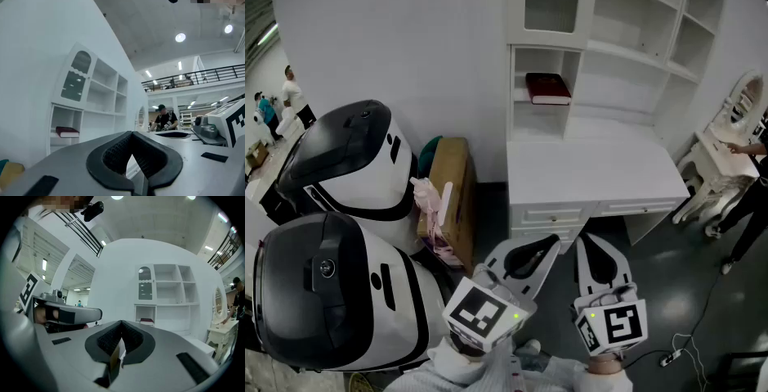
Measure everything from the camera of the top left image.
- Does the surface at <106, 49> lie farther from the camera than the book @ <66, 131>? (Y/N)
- Y
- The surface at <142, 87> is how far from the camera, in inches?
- About 98.1 in from the camera.
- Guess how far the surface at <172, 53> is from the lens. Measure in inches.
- Depth: 152.9 in.
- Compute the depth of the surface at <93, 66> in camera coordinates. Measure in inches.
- I'd estimate 32.2 in.
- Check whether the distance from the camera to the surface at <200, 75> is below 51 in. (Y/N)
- N
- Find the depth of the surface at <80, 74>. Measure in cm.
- Around 69.5 cm.
